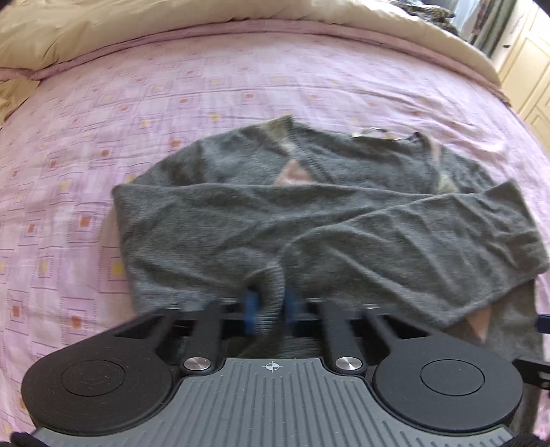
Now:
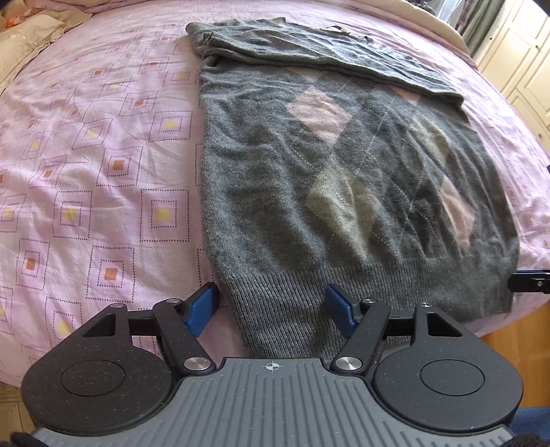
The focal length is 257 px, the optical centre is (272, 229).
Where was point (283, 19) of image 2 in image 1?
[288, 122]
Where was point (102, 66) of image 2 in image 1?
[19, 288]
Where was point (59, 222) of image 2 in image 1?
out of view
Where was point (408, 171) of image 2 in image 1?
out of view
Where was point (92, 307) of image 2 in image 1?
out of view
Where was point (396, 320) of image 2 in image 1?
on the gripper
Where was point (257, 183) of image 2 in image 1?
out of view
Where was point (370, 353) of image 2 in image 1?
on the gripper
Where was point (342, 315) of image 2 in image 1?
on the gripper
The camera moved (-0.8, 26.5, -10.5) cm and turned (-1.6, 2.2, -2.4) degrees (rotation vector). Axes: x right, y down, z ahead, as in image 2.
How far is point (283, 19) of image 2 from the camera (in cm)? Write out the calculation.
In image 1: (288, 122)
Lens distortion: too large to triangulate
Estimated depth ≈ 34.7 cm
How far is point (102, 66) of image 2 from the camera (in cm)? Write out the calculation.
In image 1: (19, 288)
Lens distortion: too large to triangulate
Estimated depth ≈ 23.9 cm
